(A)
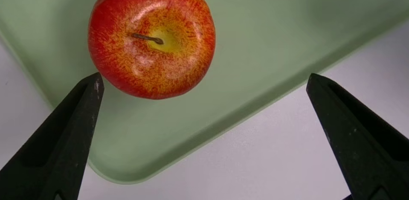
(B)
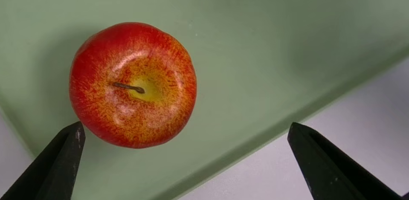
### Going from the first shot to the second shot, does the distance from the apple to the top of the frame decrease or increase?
Increase

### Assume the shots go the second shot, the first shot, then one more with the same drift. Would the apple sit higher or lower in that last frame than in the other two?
Higher

